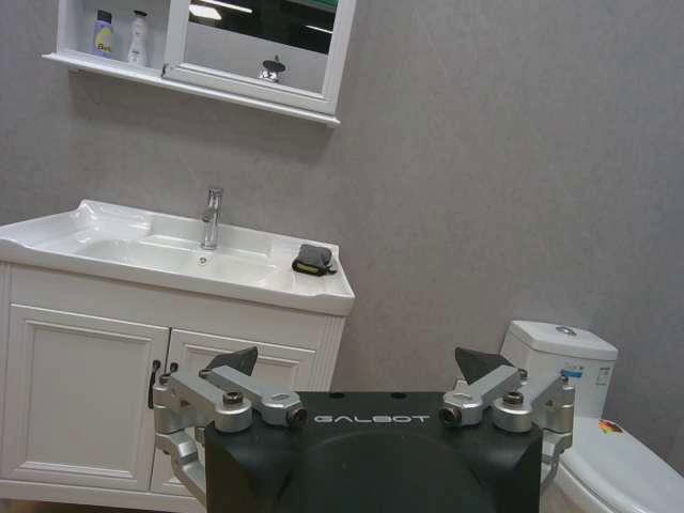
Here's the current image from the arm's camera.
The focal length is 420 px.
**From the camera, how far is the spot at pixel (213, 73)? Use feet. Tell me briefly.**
Around 3.7 feet.

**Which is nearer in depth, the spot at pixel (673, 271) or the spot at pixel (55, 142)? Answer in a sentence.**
That's the spot at pixel (55, 142).

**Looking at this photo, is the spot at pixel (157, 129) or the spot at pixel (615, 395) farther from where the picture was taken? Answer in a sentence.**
It's the spot at pixel (615, 395).

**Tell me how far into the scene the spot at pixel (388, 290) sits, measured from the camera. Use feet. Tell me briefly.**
Estimated at 4.7 feet.

